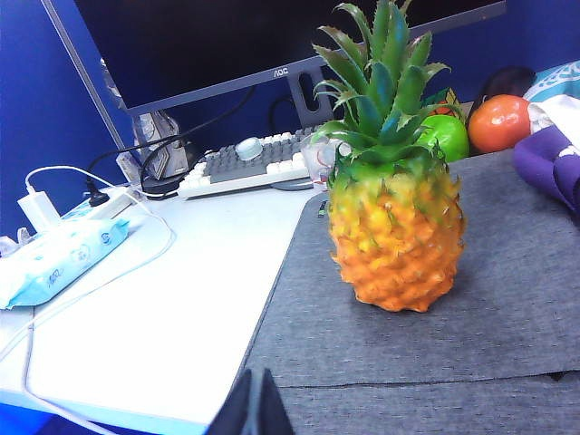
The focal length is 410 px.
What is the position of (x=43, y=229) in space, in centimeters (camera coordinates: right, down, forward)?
(-47.5, 2.6, 78.4)

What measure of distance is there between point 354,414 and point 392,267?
9.9 centimetres

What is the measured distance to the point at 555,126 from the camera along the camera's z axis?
392 mm

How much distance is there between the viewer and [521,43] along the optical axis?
61.9 cm

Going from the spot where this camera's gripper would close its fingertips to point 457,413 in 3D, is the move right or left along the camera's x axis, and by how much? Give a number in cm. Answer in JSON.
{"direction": "right", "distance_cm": 10.3}

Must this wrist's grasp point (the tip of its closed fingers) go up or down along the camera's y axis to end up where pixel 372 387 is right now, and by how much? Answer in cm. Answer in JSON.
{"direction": "down", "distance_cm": 7.7}

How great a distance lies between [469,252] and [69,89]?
0.922 meters

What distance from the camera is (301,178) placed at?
26.64 inches

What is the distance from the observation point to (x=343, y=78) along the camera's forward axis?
0.274 metres

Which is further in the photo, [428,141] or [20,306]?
[20,306]

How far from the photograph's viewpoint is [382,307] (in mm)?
322

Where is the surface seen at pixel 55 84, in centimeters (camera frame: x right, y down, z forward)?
(-51.8, -28.4, 89.6)

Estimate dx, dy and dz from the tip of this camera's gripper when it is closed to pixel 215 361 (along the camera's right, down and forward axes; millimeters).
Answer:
(-64, 95, 280)

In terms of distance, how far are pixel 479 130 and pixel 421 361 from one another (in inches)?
12.93

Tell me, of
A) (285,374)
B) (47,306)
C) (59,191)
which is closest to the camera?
(285,374)

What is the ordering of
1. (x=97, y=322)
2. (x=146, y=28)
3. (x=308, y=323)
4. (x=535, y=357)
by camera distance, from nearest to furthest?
(x=535, y=357)
(x=308, y=323)
(x=97, y=322)
(x=146, y=28)

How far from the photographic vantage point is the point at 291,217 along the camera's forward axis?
0.589 m

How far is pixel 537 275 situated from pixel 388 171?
0.470ft

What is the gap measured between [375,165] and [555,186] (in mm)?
173

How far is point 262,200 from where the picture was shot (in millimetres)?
679

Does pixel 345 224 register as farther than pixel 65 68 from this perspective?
No

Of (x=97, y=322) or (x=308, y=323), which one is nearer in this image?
(x=308, y=323)

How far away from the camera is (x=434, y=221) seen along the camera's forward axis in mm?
283

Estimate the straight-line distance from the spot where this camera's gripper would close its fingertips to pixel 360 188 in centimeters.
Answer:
20.8

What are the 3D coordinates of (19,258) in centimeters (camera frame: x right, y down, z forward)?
(-41.5, 6.4, 62.2)

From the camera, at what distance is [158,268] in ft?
1.900

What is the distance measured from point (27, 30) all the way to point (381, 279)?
3.038 feet
